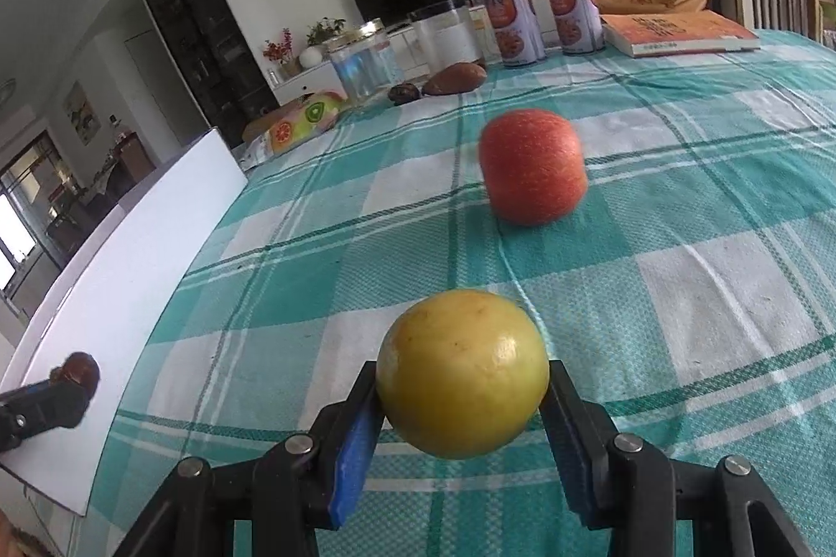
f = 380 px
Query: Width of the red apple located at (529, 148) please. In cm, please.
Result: 5.4
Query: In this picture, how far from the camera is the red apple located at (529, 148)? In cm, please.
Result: 18.4
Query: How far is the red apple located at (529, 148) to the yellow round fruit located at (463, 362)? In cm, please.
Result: 13.3
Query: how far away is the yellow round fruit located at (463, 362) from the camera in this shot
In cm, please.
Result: 8.5
